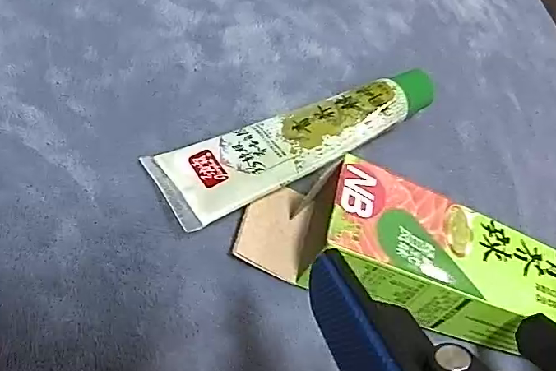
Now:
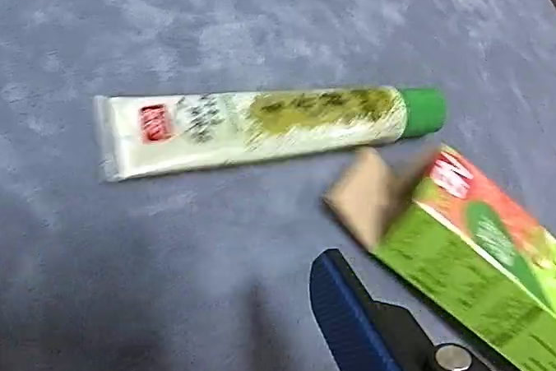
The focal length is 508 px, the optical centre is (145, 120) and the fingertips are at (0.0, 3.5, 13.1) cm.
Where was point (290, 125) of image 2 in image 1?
[322, 138]
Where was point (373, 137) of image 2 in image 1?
[385, 126]
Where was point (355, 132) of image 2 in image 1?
[372, 126]
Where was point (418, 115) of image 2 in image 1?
[415, 98]
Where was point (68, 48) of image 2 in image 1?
[104, 40]
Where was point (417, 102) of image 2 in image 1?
[413, 88]
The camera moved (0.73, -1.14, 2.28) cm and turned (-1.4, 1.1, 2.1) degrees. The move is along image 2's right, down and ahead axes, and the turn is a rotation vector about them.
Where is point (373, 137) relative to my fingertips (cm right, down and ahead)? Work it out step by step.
Match in image 1: (385, 126)
Lens distortion: large, but it mostly cancels out here
With the camera's turn undone = (385, 126) rotated by (1.4, -1.1, -2.1) degrees = (373, 105)
Disparity in y = 105 - 137 = -32 px
Pixels from centre = 105 - 120 = -15 px
Depth = (focal length * move down - pixels from centre * move ahead) / disparity = (508 * (-1.14) - (-15) * 2.28) / (-32) = (-579.12 - (-34.2)) / (-32) = -544.92 / (-32) = 17.0 cm
Right of the camera: about 8.2 cm
Down from the camera: about 0.6 cm
From the fingertips = (right, down, depth) - fingertips = (8.2, 0.6, 17.0) - (0.0, 3.5, 13.1) = (8.2, -2.9, 3.9) cm
Between the fingers? no
